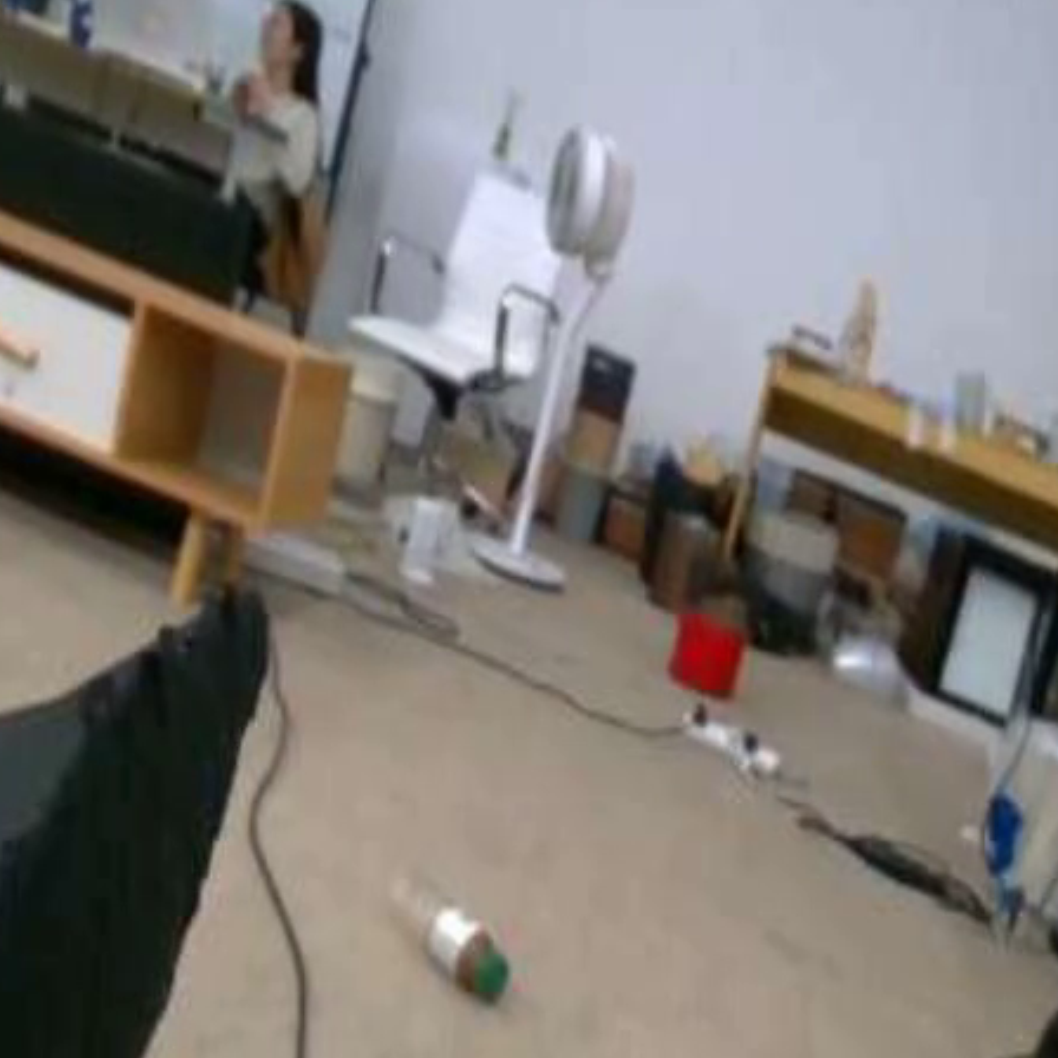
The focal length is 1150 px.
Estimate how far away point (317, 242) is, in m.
4.042
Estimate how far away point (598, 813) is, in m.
1.849
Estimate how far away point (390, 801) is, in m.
1.580
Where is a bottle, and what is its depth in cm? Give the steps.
Pixel: (468, 955)
Opposite edges: (392, 889), (507, 987)
Size in the image = √((507 - 392)² + (987 - 889)²) = 151 px
True size ≈ 17.2 cm
Depth = focal length · true size / size in the image = 1150 · 17.2 / 151 = 131.0 cm
